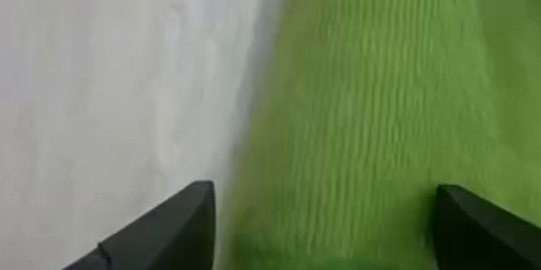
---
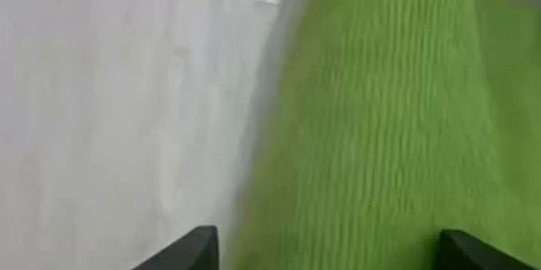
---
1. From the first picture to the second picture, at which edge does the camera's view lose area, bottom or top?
bottom
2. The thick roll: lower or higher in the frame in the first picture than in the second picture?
higher
